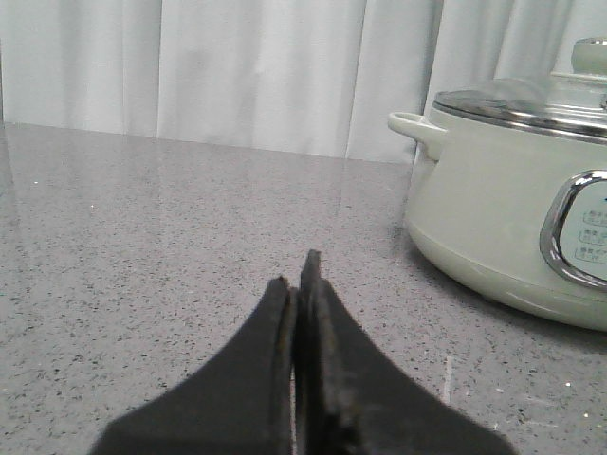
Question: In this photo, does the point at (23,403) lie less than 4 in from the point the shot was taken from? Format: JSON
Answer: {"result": false}

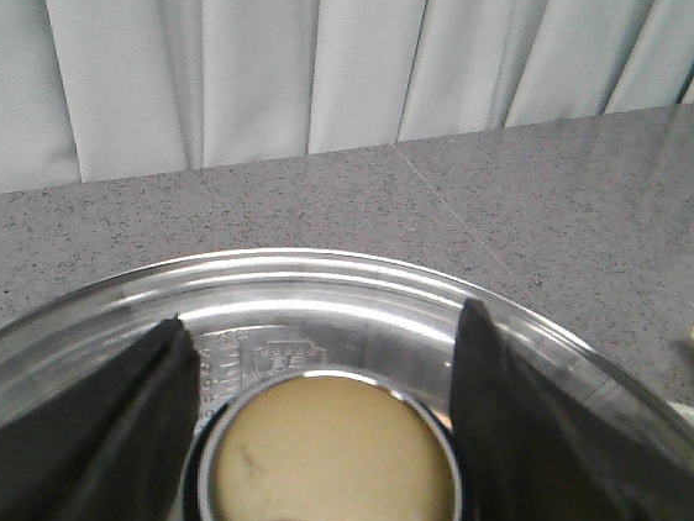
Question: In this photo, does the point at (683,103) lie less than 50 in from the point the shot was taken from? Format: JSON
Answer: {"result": true}

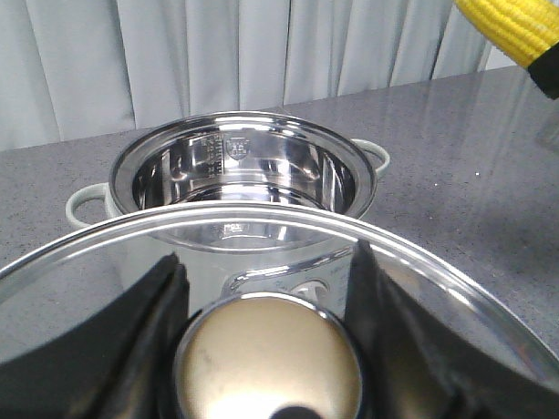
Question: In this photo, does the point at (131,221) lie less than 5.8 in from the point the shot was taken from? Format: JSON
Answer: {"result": false}

